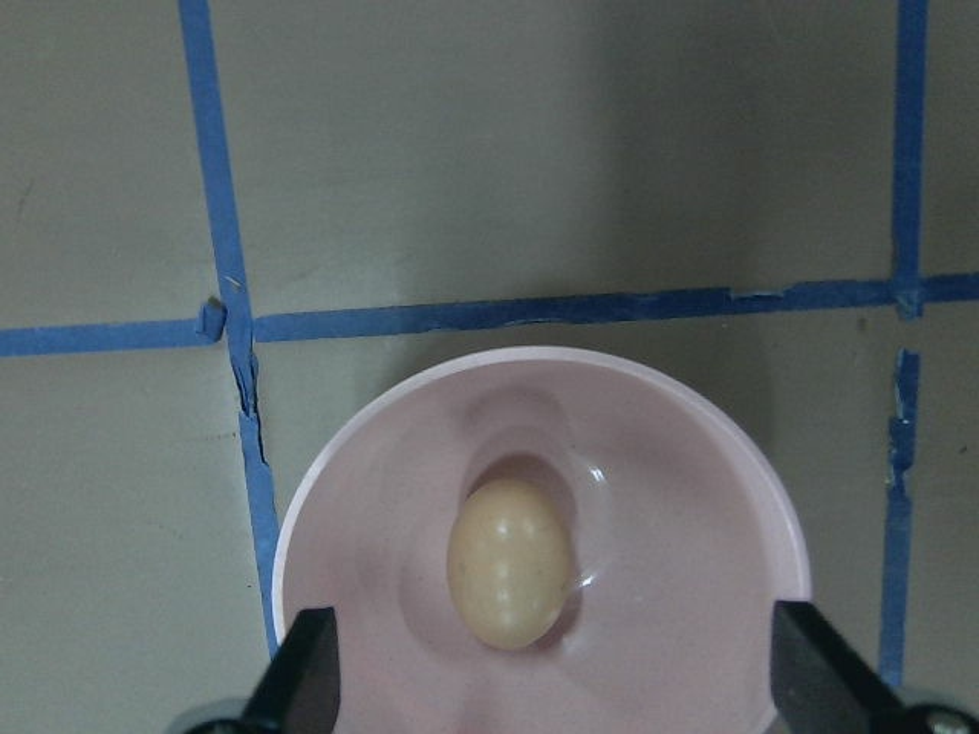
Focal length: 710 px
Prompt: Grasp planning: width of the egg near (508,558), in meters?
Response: The egg near (508,558) is approximately 0.043m in width.

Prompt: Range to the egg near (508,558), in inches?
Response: The range from the camera to the egg near (508,558) is 9.0in.

